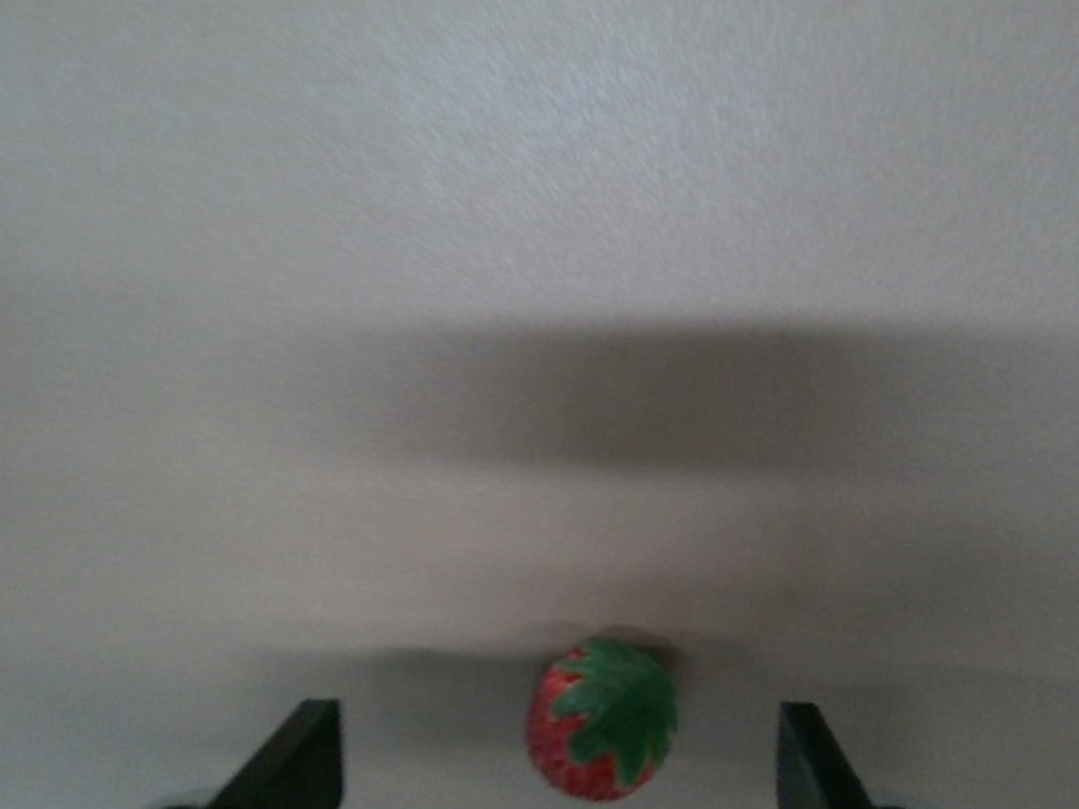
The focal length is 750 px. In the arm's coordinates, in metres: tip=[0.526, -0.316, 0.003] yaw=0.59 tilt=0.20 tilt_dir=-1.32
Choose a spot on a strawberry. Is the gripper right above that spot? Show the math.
Strawberry: pixel (599, 726)
Going straight down, the gripper lands at: (561, 719)
Error right in the image ~ 0.010 m
Error up in the image ~ 0.009 m
Image right, in the arm's axes = (cos(yaw), sin(yaw)) = (cos(0.59), sin(0.59)) = (0.831, 0.556)
Image up, in the arm's axes = (-sin(yaw), cos(yaw)) = (-0.556, 0.831)
Move = error right * image right + error up * image up = 0.010 * (0.831, 0.556) + 0.009 * (-0.556, 0.831) = (0.003, 0.013) m
Target = tip + move = (0.526, -0.316) + (0.003, 0.013) = (0.529, -0.303) m
Distance to move = sqrt(0.003**2 + 0.013**2) = 0.013 m
Lined up (within 0.02 m)? 0.013 < 0.02, so yes
